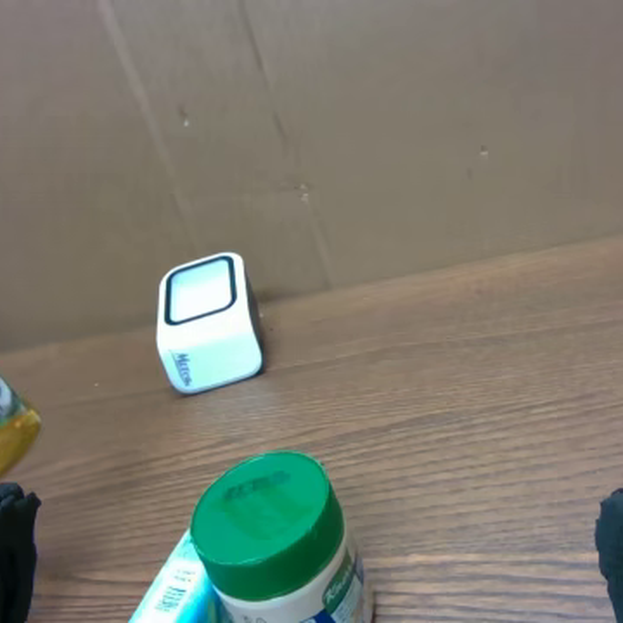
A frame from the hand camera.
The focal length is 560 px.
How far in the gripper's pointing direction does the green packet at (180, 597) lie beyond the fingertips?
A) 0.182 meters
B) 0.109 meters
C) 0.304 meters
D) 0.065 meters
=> B
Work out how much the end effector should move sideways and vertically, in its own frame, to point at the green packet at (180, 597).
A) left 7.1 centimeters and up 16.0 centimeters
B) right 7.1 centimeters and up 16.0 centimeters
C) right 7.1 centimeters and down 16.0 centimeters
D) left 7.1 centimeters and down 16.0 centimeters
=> D
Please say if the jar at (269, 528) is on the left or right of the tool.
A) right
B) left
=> B
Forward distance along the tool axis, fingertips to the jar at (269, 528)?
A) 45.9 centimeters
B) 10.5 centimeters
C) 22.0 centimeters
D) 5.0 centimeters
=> B
